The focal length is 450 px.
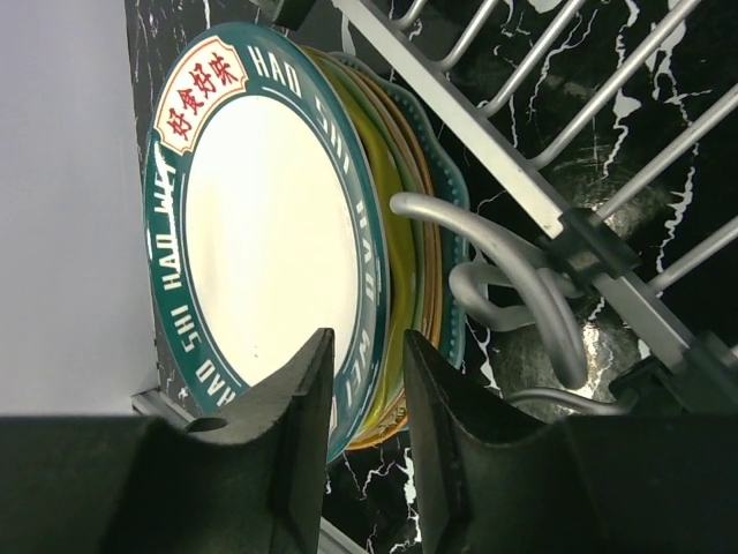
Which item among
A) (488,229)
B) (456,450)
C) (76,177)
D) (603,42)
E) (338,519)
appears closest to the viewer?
(456,450)

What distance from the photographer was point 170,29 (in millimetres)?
356

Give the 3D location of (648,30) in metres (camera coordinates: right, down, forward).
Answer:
(0.090, -0.082, 0.146)

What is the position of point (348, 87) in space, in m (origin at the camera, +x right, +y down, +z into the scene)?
(-0.009, -0.071, 0.164)

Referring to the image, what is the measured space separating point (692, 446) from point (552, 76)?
6.63 inches

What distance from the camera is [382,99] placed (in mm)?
176

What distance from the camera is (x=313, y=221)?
19.8 cm

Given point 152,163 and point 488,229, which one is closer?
point 488,229

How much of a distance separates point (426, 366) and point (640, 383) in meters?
0.056

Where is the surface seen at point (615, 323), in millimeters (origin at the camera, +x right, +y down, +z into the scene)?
(90, 16, 168)

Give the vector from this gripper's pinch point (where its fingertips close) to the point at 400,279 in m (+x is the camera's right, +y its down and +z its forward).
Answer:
(0.011, -0.020, 0.003)

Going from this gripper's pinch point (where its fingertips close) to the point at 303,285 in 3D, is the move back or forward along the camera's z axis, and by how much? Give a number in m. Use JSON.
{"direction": "forward", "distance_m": 0.063}

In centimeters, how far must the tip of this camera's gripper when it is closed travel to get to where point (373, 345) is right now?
0.3

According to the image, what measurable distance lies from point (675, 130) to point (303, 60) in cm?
12.6

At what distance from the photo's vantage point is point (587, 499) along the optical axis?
31 millimetres

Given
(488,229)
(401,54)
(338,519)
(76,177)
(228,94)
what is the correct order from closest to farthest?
(488,229) → (401,54) → (228,94) → (338,519) → (76,177)

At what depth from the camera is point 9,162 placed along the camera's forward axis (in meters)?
0.433

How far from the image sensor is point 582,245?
0.344 ft

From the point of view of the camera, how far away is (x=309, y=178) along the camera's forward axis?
0.628ft

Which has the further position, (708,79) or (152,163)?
(152,163)

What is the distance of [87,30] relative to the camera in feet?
1.483

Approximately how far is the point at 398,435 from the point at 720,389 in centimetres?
18.6

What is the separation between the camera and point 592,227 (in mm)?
106

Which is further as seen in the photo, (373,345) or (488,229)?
(373,345)

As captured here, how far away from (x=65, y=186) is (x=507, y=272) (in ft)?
1.703

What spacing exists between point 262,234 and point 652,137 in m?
0.170

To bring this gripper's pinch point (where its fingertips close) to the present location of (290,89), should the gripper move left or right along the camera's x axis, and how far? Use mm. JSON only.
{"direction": "left", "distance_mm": 30}
